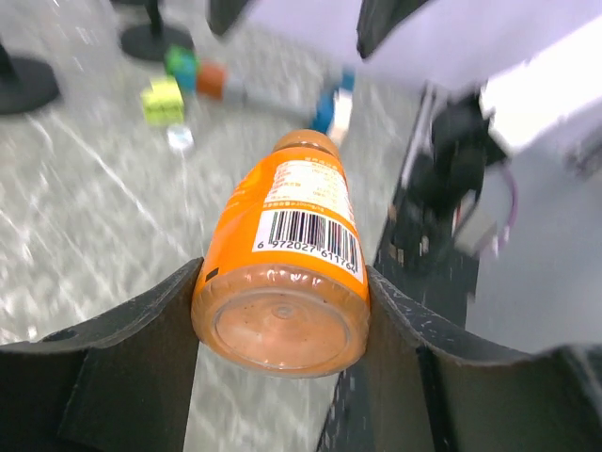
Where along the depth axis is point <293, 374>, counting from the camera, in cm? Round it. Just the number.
13
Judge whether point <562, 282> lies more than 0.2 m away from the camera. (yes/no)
Yes.
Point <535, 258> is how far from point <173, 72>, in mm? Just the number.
546
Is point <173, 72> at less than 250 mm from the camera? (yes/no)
No.
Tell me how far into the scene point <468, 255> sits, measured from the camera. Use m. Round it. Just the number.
0.46
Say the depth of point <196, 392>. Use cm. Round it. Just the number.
31
